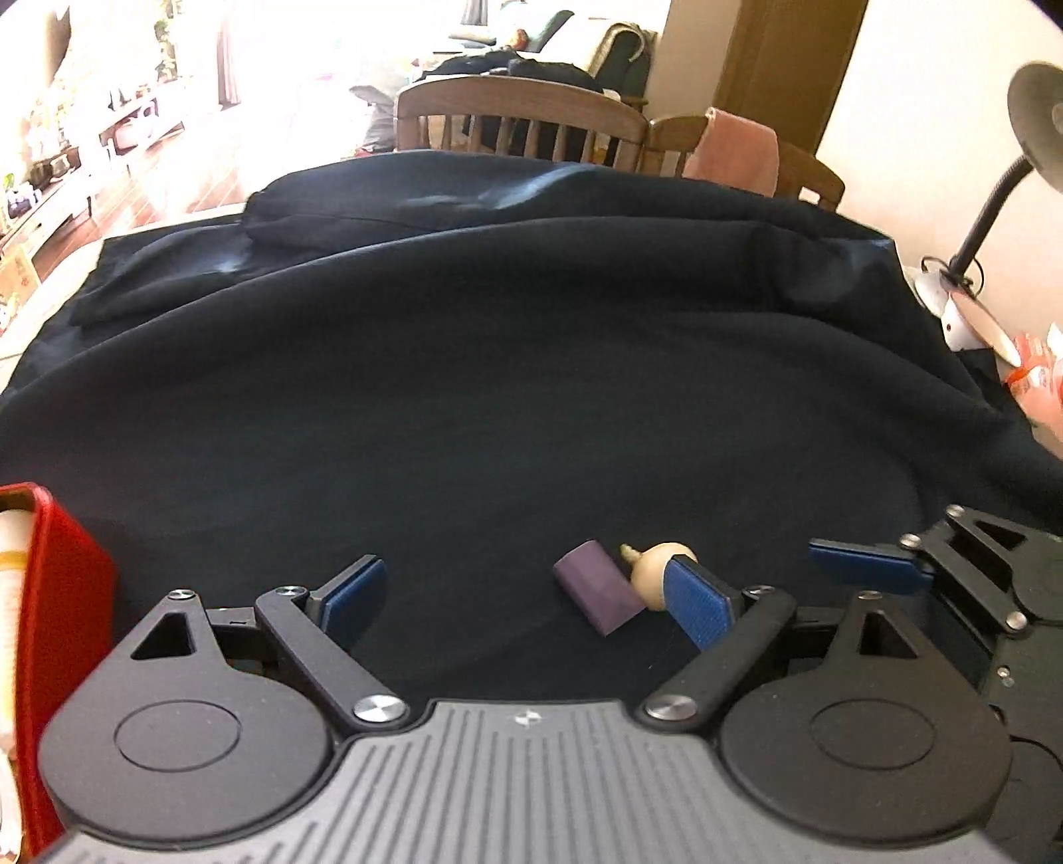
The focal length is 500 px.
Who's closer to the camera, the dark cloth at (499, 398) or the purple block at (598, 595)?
purple block
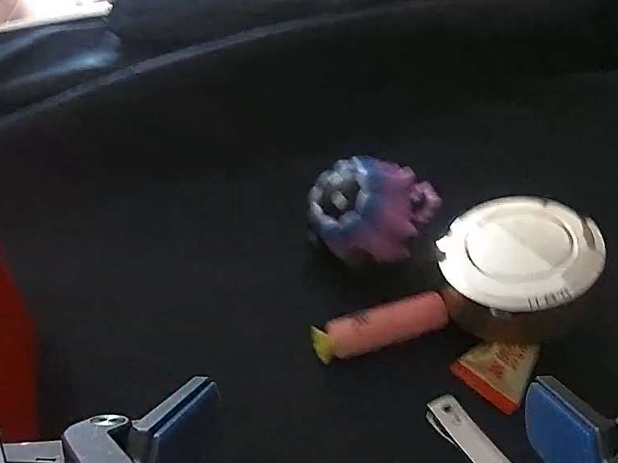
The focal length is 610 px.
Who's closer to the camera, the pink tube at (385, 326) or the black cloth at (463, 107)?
pink tube
